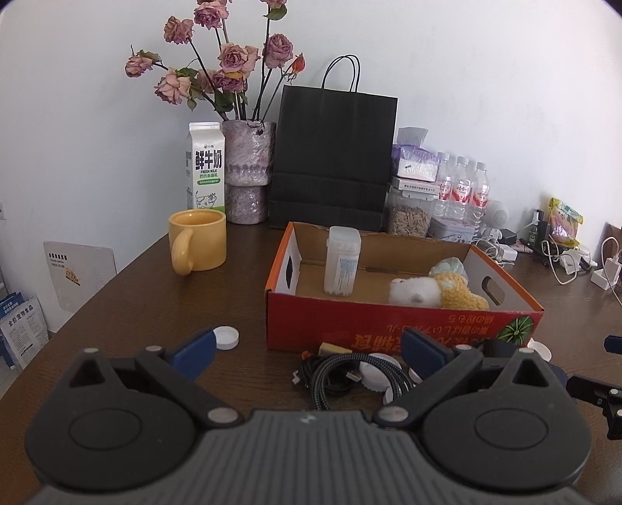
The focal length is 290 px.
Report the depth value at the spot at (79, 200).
29.7 inches
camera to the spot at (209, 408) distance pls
2.4 inches
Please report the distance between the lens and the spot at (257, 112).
21.9 inches
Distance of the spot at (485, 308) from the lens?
12.2 inches
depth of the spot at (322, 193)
24.9 inches
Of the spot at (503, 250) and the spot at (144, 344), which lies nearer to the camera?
The spot at (144, 344)
